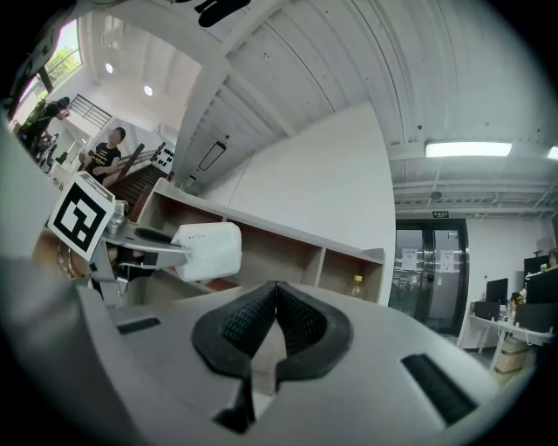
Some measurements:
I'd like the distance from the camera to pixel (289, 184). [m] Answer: About 1.201 meters
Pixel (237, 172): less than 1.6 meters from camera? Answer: No
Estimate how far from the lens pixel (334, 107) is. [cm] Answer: About 120.0 centimeters
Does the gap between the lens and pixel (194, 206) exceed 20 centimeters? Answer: Yes
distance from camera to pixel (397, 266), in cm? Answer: About 217.7 centimeters
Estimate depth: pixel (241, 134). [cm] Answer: About 197.9 centimeters
